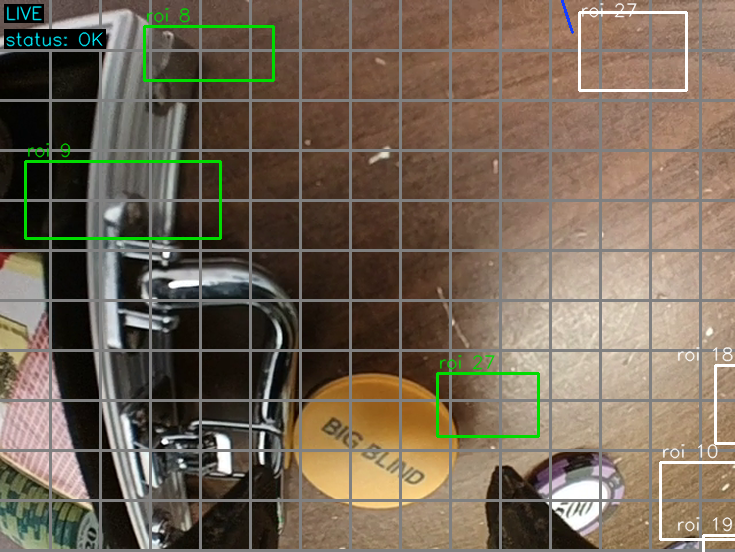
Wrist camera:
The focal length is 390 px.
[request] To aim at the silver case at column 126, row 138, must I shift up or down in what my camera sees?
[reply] It's up.
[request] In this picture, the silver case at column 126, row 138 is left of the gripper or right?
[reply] Looks like left.
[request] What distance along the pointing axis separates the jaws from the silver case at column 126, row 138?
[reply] 0.2 inches forward.
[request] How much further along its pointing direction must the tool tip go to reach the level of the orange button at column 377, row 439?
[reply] 0.6 inches.
